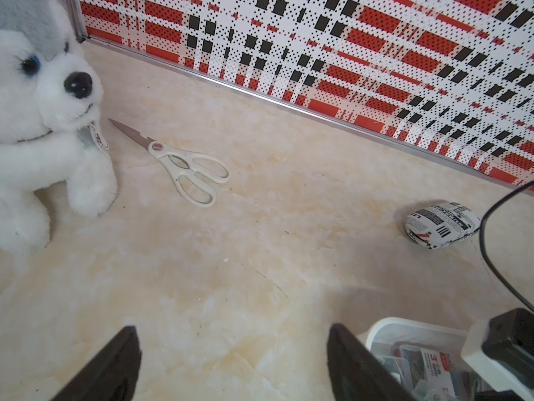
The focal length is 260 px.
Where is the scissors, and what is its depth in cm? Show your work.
Location: (178, 162)
Edge pixels: (109, 119), (200, 178)
Span in the image = √((200 - 109)² + (178 - 119)²) = 108 px
True span ≈ 16.1 cm
Distance = focal length × true span / span in the image = 260 × 16.1 / 108 = 38.8 cm
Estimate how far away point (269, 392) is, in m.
0.26
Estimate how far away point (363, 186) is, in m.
0.46
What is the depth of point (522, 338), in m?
0.17
